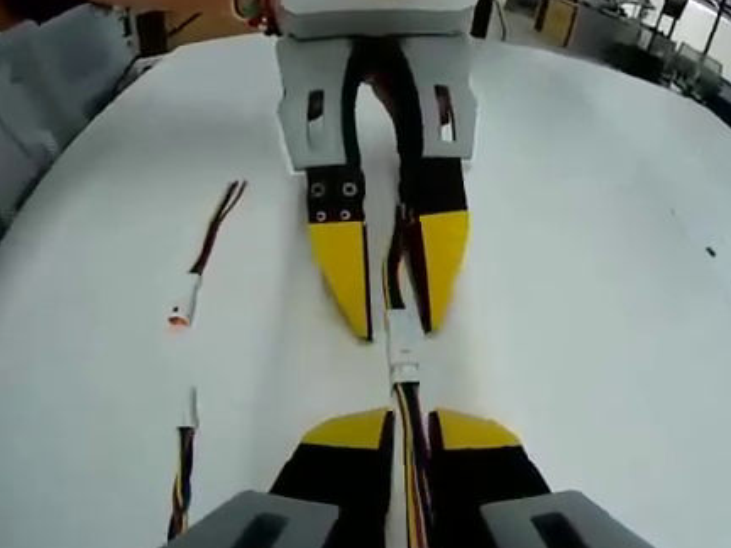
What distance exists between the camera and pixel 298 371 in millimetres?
140

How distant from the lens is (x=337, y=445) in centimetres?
9.0

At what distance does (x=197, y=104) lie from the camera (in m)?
0.297

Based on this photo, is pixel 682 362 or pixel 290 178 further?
pixel 290 178

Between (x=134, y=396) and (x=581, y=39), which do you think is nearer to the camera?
(x=134, y=396)

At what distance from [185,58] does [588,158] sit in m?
0.540

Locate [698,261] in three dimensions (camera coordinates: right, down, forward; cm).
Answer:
(24.7, -0.5, 18.1)

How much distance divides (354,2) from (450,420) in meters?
0.147

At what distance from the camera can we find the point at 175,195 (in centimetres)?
20.9

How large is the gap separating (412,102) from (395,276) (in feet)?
0.259

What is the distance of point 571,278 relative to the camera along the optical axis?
17.1cm

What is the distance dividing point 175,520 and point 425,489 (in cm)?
9.6

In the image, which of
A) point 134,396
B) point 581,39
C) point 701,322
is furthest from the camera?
point 581,39

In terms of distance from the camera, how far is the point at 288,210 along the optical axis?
200 mm

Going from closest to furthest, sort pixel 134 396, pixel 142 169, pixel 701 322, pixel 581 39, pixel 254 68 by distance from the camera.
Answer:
1. pixel 134 396
2. pixel 701 322
3. pixel 142 169
4. pixel 254 68
5. pixel 581 39

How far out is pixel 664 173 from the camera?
25.5 cm

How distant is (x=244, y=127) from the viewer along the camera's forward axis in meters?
0.262

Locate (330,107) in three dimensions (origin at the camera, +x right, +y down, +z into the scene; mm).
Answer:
(-15, -67, 134)

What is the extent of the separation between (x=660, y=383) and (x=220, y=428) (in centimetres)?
20.4

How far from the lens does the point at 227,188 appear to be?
21.3 centimetres

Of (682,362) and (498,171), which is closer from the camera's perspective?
(682,362)

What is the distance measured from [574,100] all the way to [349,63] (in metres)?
0.357

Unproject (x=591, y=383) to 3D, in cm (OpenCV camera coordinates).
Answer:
(10.0, 5.2, 13.3)
